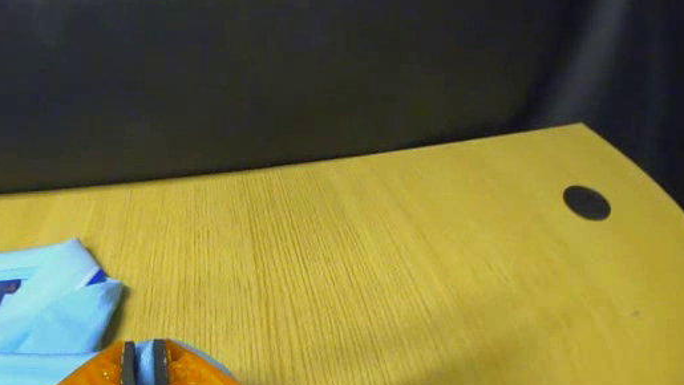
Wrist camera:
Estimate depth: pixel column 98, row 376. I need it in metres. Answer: ~0.100 m
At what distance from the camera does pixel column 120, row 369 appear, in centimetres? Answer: ~10.6 cm
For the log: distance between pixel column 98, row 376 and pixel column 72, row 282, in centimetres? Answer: ~17.9 cm
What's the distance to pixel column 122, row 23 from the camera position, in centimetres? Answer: ~26.3 cm
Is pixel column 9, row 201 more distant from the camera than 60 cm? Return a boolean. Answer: false
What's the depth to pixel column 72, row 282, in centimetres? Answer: ~24.0 cm
